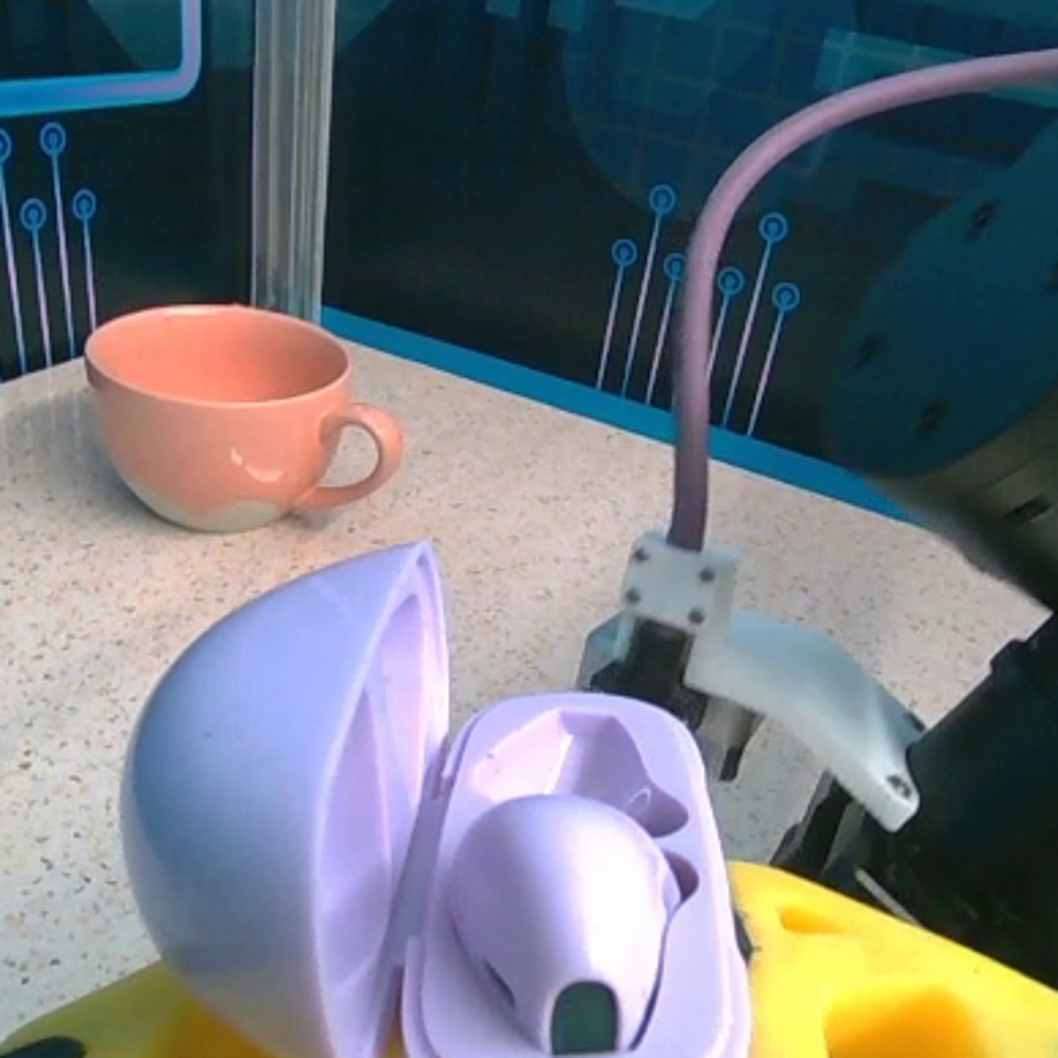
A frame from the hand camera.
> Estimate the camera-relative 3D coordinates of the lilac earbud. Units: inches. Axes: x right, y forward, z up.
(0.0, 2.2, -0.7)
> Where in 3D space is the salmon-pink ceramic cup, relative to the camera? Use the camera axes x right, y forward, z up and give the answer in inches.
(-5.4, 17.1, 2.2)
